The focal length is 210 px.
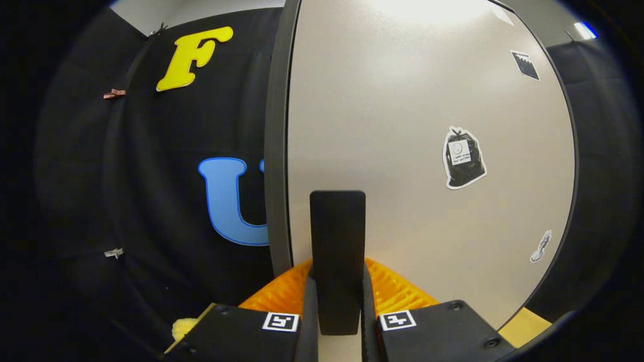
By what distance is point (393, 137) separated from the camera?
0.14 m

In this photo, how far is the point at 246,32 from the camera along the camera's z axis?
0.53m

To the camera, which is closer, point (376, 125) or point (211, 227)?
point (376, 125)

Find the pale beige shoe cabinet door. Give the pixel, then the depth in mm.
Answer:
(424,125), 139 mm

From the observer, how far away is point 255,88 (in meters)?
0.57

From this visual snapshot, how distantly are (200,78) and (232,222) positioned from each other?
560mm

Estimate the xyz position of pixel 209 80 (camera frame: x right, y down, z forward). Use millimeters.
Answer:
(-392, -374, 537)

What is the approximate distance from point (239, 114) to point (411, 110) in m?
0.56

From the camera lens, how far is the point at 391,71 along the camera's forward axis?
137mm

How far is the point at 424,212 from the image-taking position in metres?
0.14

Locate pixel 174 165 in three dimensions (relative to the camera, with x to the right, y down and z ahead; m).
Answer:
(-0.494, -0.046, 0.552)

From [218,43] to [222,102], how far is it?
1.034 feet

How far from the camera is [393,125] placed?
0.14 metres

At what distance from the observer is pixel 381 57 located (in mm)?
136

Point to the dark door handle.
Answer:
(338, 252)

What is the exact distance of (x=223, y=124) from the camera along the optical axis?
0.56 m

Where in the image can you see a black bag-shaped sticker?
(463, 158)

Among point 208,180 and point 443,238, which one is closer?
point 443,238

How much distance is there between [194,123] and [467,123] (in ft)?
2.27
